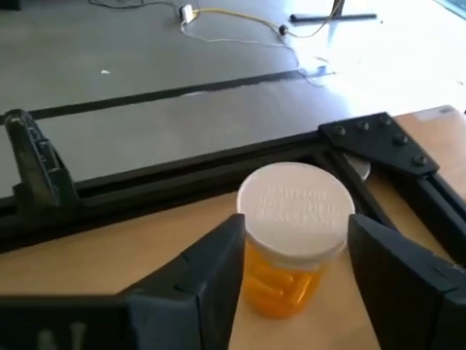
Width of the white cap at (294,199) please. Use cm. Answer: 3.9 centimetres.
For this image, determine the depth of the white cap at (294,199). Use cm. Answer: 11.3 centimetres.
